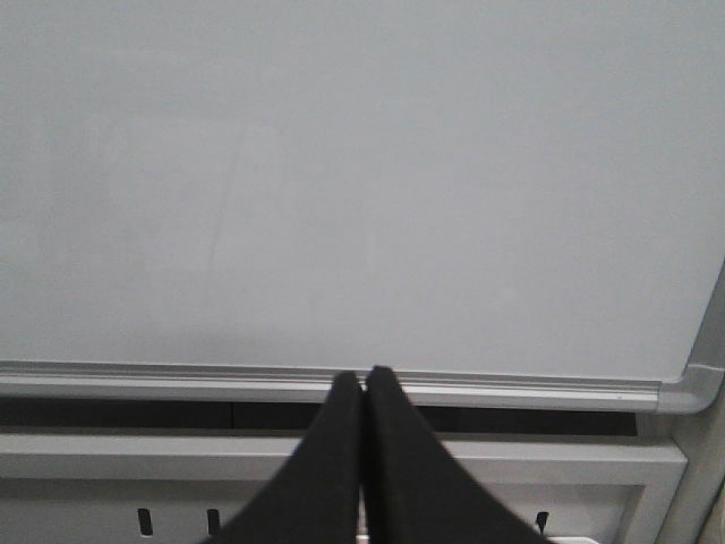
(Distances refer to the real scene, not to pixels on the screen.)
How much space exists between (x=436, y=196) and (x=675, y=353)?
6.54 inches

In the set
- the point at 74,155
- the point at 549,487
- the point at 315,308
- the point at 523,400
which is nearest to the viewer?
the point at 74,155

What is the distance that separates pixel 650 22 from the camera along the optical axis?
233 mm

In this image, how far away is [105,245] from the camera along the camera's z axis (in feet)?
0.85

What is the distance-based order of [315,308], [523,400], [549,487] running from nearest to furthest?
1. [315,308]
2. [523,400]
3. [549,487]

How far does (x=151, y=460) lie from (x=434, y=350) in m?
0.17

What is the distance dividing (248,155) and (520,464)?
0.24 metres

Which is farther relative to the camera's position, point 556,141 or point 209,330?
point 209,330

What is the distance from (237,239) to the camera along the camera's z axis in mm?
263

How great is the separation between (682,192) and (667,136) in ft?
0.10

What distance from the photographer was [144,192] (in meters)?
0.25

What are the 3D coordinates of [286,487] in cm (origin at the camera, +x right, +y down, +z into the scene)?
(-1.1, 3.0, 7.3)

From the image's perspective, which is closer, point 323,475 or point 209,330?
point 323,475

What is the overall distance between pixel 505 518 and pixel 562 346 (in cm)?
25.4

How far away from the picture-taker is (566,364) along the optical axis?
1.008 feet

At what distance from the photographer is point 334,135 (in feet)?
0.80

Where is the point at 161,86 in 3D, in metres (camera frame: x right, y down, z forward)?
(-0.085, -0.072, 0.232)

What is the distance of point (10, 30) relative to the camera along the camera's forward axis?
0.22m

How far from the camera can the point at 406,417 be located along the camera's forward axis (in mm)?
90

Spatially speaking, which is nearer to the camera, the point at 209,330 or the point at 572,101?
the point at 572,101

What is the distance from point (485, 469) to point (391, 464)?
0.960 feet

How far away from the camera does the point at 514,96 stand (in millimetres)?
243

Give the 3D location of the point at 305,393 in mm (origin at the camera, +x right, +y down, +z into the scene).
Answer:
(-33, 72, 298)
